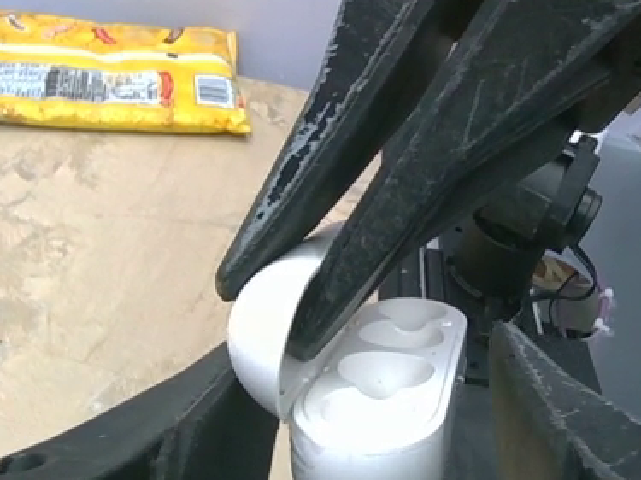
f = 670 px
Tell me how far into the scene point [525, 376] sits, measured from the camera.
[A] 10 centimetres
[B] 5 centimetres
[C] 21 centimetres
=> [A] 10 centimetres
Tell me how far into the scene point [571, 228] sits, measured from the camera.
[A] 83 centimetres
[B] 20 centimetres
[C] 41 centimetres
=> [C] 41 centimetres
Tell me how far into the scene point [77, 287] sits, measured from the camera.
[A] 46 centimetres
[B] 23 centimetres
[C] 6 centimetres
[D] 12 centimetres
=> [A] 46 centimetres
Tell me how far into the scene point [426, 187] sits, measured from the camera.
[A] 10 centimetres
[B] 20 centimetres
=> [A] 10 centimetres
Tell me how far into the scene point [441, 9] sits, measured from the camera.
[A] 10 centimetres
[B] 17 centimetres
=> [A] 10 centimetres
